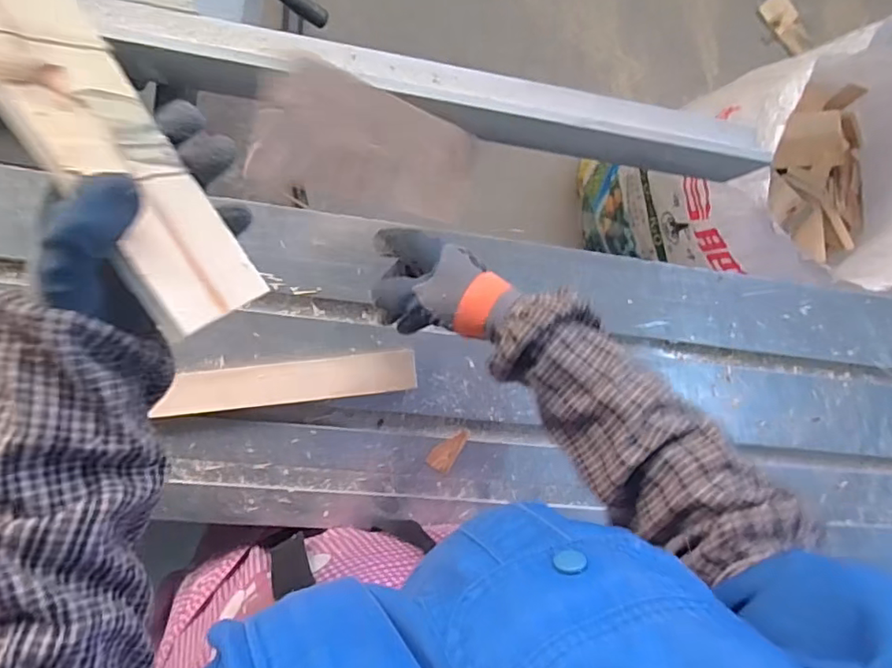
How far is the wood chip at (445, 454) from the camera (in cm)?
58.3
